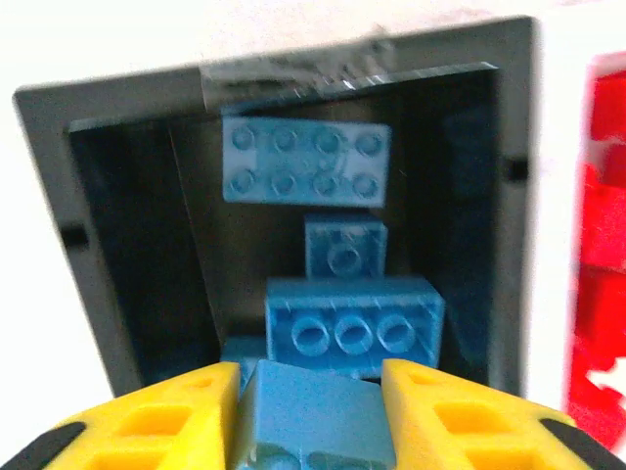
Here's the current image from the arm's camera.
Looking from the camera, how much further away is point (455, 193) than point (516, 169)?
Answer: around 2.6 cm
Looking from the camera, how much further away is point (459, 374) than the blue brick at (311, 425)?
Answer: around 6.2 cm
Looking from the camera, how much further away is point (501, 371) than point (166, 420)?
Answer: around 4.4 cm
